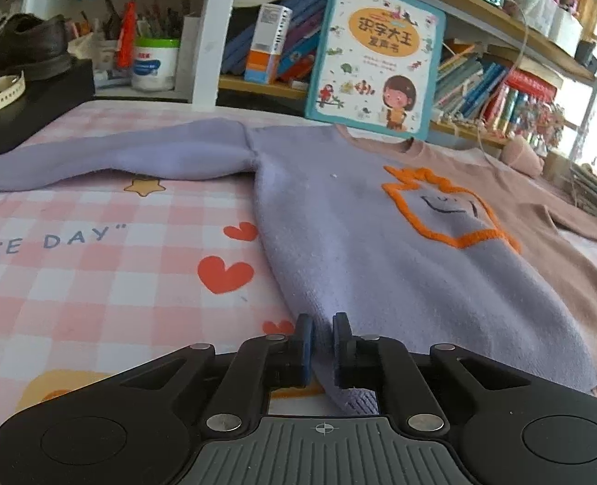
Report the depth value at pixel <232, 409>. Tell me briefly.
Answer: 65 mm.
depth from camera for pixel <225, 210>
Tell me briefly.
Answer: Around 258 mm.
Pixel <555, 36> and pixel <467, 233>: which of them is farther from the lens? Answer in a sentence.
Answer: My answer is pixel <555, 36>.
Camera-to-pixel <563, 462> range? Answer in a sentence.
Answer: That's 37 mm.
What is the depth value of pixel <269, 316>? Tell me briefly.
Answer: Roughly 179 mm from the viewpoint.
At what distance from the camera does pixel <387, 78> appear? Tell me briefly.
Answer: Roughly 557 mm from the viewpoint.
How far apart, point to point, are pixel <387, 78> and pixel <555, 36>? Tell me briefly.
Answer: 440 mm or so.
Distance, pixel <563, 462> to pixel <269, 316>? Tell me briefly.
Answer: About 154 mm apart.
